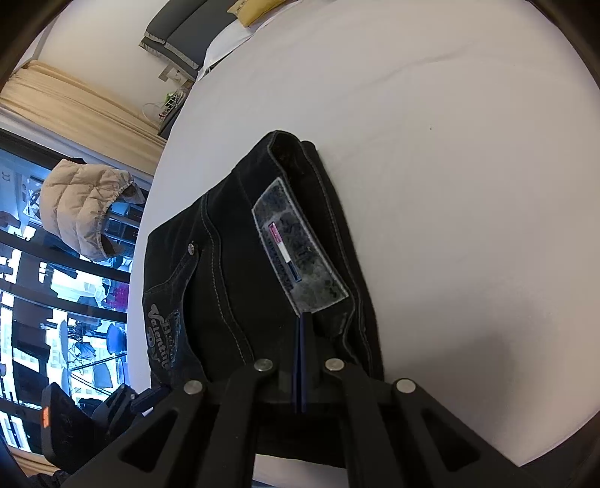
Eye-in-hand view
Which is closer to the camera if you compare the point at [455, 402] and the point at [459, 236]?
the point at [455, 402]
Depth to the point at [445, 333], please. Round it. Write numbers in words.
eleven centimetres
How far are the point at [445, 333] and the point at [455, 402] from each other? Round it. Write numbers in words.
four centimetres
